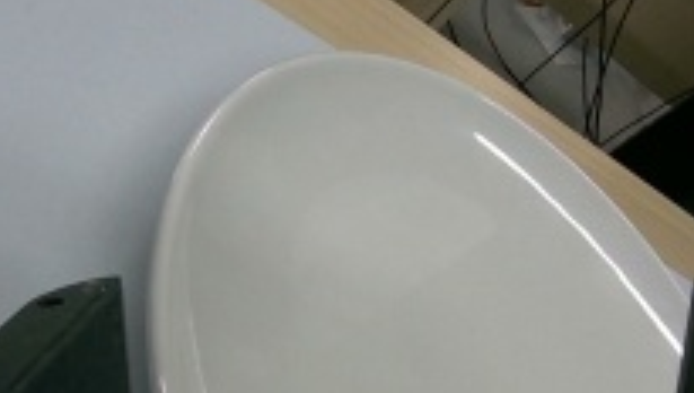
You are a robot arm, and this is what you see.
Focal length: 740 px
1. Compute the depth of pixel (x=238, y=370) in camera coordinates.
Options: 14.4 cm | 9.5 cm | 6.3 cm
14.4 cm
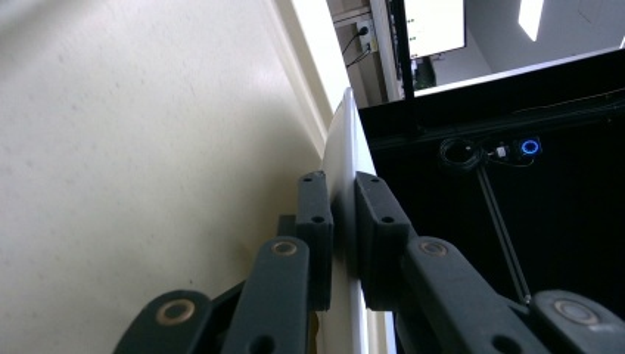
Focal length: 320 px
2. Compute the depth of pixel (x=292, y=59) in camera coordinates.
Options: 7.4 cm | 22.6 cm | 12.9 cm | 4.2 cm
22.6 cm
